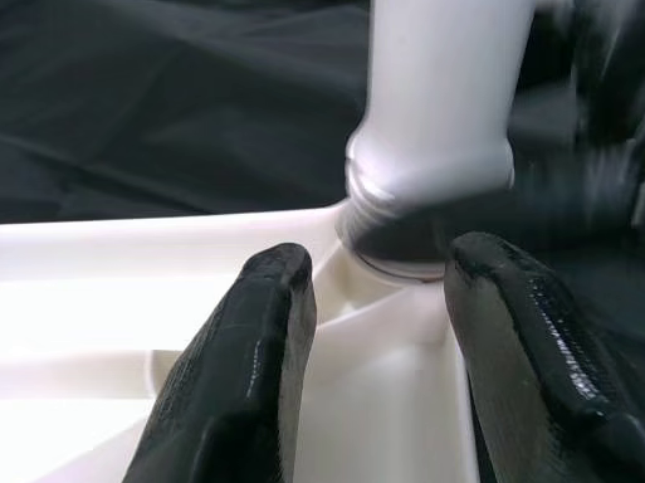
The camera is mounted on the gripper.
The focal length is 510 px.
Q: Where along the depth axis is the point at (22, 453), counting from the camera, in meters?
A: 0.157
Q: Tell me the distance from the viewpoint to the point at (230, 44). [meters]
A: 0.348
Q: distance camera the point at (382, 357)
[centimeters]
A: 16.8
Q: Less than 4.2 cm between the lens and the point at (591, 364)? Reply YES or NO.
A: NO.
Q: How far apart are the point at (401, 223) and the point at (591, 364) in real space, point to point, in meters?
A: 0.078
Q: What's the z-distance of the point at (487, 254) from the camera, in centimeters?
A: 8.3
